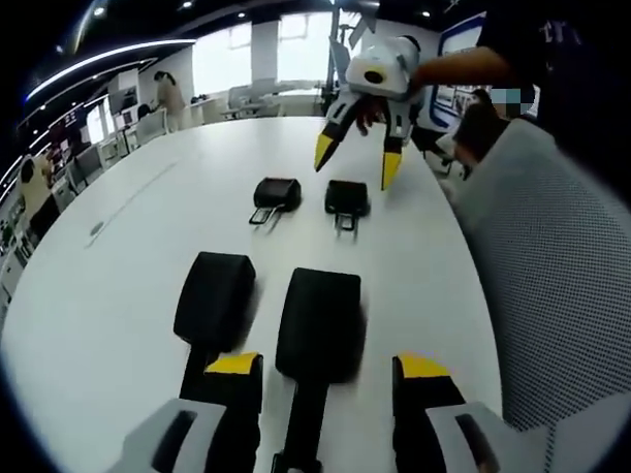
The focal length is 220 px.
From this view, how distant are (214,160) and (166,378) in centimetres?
40.9

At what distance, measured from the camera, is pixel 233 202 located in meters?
0.279

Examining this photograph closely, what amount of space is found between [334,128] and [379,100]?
8.6 cm

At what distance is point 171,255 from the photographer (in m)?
0.209

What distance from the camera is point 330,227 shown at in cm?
23.8

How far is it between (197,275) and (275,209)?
0.124 meters

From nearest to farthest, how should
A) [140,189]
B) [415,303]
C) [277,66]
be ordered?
[415,303]
[140,189]
[277,66]

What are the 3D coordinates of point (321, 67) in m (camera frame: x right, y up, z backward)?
(0.075, 2.806, -2.832)

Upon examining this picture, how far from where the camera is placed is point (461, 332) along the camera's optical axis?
0.141 metres

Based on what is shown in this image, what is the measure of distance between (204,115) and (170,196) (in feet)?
10.944

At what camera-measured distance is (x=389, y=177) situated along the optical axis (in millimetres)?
250

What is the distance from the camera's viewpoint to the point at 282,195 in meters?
0.249

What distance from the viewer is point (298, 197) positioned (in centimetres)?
27.6

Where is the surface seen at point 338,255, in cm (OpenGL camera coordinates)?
(2.2, -1.8, -20.8)

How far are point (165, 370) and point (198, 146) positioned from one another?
56.5 centimetres

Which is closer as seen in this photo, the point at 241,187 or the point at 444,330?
the point at 444,330

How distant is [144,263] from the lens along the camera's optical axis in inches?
7.83

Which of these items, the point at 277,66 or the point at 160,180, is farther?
the point at 277,66

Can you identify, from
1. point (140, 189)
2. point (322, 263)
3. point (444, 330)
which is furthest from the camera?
point (140, 189)

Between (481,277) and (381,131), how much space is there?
499 millimetres

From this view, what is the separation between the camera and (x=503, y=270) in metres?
0.171

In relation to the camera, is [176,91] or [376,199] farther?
[176,91]

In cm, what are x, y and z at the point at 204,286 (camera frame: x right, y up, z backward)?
(-8.3, -3.6, -14.5)
